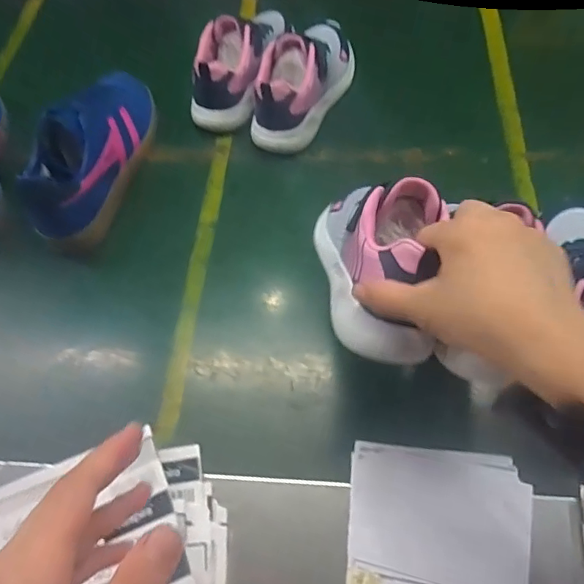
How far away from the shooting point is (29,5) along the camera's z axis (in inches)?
31.88

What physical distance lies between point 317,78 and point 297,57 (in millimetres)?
33

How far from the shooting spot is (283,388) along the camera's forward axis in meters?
0.479

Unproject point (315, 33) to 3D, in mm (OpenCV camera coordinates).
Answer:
(29, -325, 649)

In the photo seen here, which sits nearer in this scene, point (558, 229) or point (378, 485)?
point (378, 485)

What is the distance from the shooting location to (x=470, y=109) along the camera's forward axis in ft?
2.172

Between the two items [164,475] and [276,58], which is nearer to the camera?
[164,475]

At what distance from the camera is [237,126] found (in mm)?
639

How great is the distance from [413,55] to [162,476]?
601 millimetres

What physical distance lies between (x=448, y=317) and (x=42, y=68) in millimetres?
705

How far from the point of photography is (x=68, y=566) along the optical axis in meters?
0.207

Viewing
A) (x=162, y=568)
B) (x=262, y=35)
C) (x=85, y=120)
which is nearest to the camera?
(x=162, y=568)

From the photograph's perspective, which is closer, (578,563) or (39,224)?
(578,563)

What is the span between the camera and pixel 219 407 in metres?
0.470

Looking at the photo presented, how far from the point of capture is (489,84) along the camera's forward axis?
66.2 cm

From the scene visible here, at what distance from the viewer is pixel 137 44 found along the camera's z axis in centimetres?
73.5

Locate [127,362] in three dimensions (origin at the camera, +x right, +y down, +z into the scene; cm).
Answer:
(-16.3, 7.0, 51.4)

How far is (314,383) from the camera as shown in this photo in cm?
47.6

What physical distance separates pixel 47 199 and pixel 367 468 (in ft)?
1.357

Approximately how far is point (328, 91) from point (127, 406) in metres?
0.428

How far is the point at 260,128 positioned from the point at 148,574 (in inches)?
19.96

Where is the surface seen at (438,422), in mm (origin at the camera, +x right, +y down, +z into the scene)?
(134, 120, 476)

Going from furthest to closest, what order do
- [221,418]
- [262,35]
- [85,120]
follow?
[262,35] > [85,120] > [221,418]
